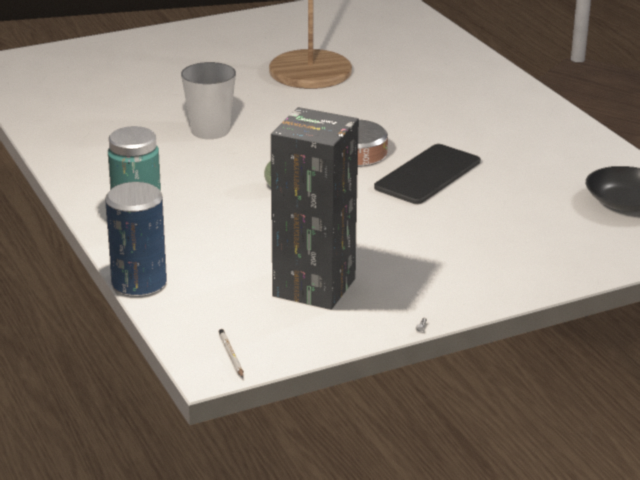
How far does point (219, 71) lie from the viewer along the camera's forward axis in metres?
2.153

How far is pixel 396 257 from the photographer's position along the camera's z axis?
186.2cm

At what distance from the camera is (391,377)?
114.63 inches

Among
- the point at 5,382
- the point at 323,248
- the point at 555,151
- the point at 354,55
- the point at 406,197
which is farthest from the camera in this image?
the point at 5,382

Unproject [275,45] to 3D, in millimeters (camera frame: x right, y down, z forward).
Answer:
(-72, -313, 2439)

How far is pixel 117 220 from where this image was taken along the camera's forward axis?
172.9 cm

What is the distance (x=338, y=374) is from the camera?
1.672 m

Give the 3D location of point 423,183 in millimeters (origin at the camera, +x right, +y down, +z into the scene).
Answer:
(138, -75, 2013)

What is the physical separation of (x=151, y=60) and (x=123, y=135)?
0.545 m

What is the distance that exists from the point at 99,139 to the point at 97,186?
0.465 ft

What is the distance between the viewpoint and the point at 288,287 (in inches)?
69.52

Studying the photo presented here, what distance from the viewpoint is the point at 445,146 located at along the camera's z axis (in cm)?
210.9

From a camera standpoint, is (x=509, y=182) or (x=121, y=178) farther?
(x=509, y=182)

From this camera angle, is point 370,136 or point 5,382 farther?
point 5,382

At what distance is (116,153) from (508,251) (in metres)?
0.498

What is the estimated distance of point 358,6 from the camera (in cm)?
258.9

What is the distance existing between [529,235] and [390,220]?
7.01 inches
